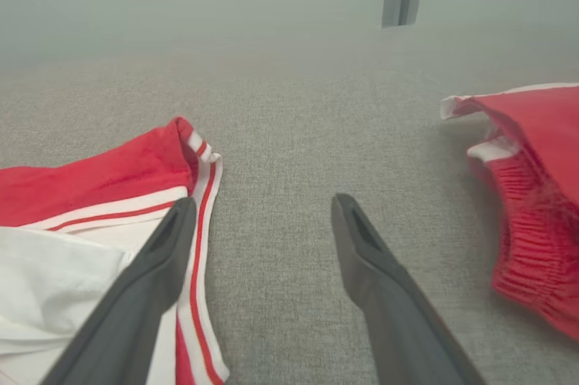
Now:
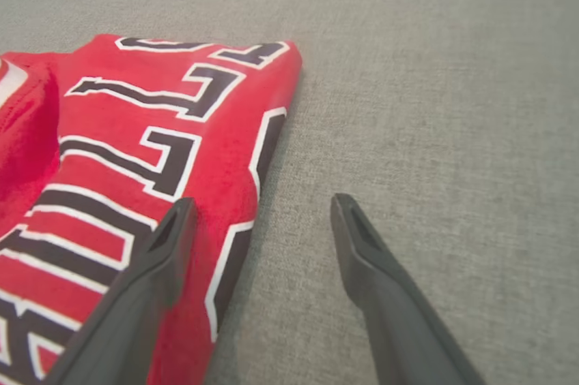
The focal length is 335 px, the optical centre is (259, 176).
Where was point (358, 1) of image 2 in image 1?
[94, 130]
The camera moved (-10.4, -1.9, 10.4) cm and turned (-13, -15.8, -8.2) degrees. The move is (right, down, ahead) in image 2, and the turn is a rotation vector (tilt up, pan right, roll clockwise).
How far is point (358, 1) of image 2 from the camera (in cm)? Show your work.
Same point in image 1: (94, 130)
Lens distortion: small
Without the rotation = (94, 130) rotated by (13, 15.8, 8.2) degrees = (204, 40)
Parallax in x = 204 − 358 = -154 px
Pixels from centre = 204 − 259 = -55 px
Depth = (focal length × move right − pixels from centre × move ahead) ÷ parallax = (335 × (-10.4) − (-55) × 10.4) ÷ (-154) = (-3484 − (-572)) ÷ (-154) = -2912 ÷ (-154) = 18.9 cm
